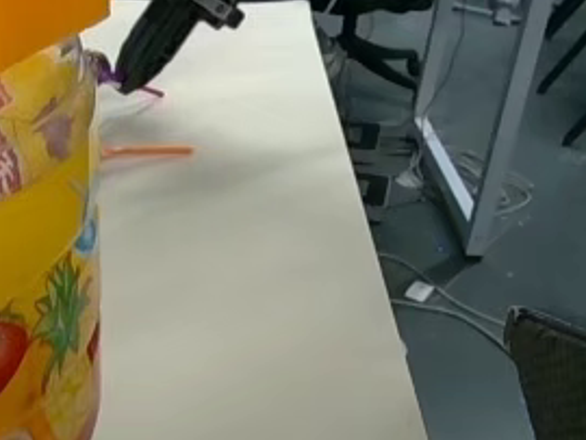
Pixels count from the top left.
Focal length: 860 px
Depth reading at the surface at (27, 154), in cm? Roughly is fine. 13 cm
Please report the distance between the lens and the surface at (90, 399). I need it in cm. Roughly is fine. 17 cm
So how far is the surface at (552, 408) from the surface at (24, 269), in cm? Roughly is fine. 8 cm
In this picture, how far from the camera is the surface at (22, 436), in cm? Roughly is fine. 14 cm
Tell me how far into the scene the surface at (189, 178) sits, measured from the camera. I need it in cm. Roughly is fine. 53 cm
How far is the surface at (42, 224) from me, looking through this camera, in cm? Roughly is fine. 13 cm
